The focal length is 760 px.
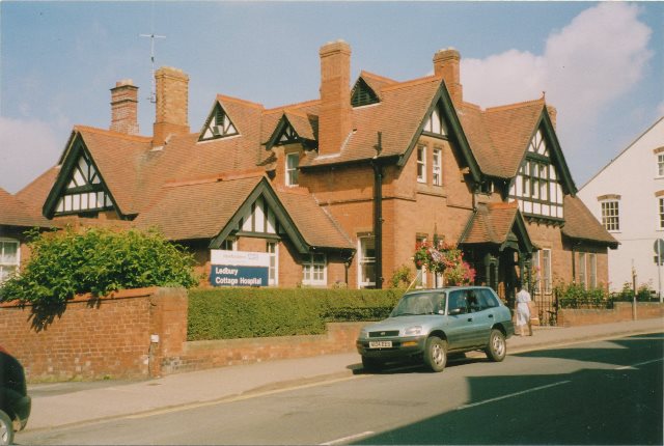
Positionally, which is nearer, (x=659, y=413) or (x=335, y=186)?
(x=659, y=413)

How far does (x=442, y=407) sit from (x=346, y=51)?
20444 mm

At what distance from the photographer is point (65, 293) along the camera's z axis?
1833 cm

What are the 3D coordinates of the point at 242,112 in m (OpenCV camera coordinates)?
(-4.01, -4.94, 33.81)

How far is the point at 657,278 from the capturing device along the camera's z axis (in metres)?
47.2

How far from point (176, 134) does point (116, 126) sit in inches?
218

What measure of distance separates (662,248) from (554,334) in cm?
586

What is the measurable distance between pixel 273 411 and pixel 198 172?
69.9 feet

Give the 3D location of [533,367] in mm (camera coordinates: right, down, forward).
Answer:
(4267, 3060, 15984)

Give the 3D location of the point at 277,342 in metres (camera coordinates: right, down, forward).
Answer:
(-1.41, 3.10, 19.56)

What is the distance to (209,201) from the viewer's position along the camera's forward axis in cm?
2436

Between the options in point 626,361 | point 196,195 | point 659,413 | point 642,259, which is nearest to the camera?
point 659,413

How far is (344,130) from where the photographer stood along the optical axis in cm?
2938

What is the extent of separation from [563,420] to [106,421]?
6852mm

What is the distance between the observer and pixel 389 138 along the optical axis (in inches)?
1097

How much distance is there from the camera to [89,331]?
17906mm

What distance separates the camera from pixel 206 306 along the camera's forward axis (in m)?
17.9

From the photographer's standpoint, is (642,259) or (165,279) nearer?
(165,279)

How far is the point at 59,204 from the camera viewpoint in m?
33.1

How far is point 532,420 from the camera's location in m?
9.82

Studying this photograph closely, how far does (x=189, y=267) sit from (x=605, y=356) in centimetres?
1079

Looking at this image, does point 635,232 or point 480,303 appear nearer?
point 480,303

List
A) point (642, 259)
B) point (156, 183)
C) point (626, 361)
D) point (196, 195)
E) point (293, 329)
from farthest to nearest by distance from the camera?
1. point (642, 259)
2. point (156, 183)
3. point (196, 195)
4. point (293, 329)
5. point (626, 361)
